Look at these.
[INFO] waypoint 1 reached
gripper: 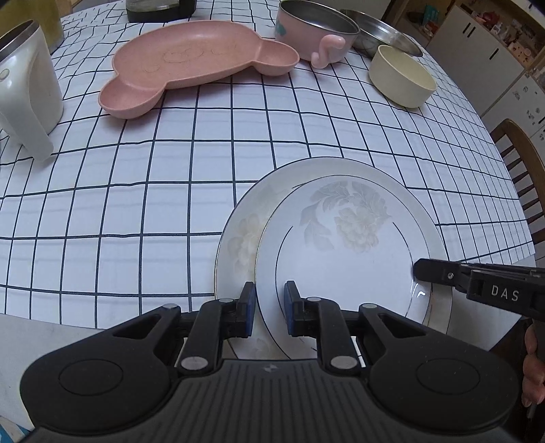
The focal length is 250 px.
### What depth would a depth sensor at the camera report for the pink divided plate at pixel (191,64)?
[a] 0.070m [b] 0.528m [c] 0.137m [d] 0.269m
[d] 0.269m

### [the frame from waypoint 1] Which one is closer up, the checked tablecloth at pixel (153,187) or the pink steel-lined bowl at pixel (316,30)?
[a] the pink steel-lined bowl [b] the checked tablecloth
[b] the checked tablecloth

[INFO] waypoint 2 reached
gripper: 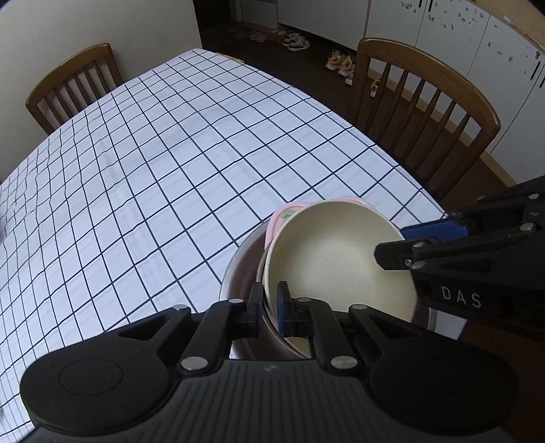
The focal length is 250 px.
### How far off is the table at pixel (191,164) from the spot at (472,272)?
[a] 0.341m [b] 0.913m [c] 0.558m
[a] 0.341m

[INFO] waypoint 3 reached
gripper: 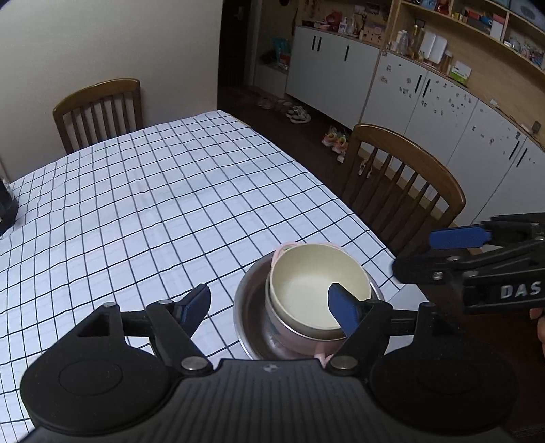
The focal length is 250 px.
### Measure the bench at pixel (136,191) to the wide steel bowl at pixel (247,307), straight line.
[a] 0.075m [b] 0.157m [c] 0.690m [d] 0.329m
[d] 0.329m

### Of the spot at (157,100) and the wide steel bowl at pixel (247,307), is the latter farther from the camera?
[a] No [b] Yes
[a] No

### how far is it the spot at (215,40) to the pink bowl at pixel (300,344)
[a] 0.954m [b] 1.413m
[b] 1.413m

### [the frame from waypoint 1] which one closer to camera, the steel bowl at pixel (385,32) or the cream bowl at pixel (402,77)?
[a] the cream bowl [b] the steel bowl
[a] the cream bowl

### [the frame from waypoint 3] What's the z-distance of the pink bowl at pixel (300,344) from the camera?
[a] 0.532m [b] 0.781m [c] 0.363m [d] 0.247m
[d] 0.247m

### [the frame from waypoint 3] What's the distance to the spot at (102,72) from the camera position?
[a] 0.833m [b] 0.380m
[a] 0.833m

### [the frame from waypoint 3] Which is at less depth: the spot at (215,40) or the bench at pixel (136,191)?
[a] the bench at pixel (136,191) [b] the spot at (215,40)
[a] the bench at pixel (136,191)

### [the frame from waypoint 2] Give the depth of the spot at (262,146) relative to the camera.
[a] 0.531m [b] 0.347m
[b] 0.347m

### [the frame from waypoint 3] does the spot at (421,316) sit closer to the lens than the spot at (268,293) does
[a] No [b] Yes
[b] Yes

